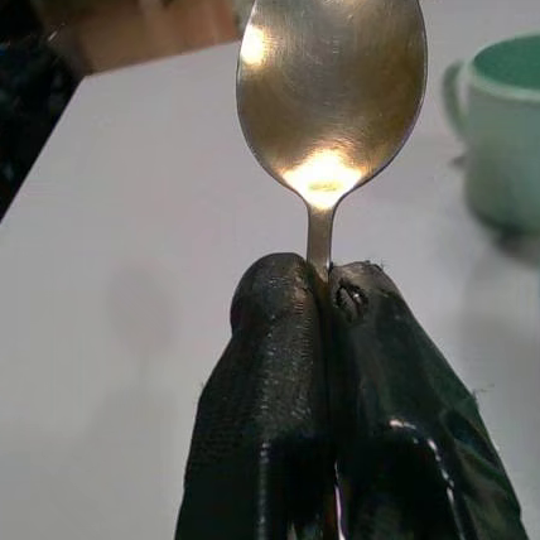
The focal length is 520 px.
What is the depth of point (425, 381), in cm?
6.4
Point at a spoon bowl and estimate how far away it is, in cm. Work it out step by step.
Pixel: (332, 61)
Opposite edges: (237, 75), (425, 75)
Apparent span = 425 - 237 = 188 px
Real span ≈ 4.4 cm
Depth = focal length · real span / apparent span = 520 · 4.4 / 188 = 12.2 cm
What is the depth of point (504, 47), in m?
0.27
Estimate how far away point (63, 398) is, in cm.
24.8
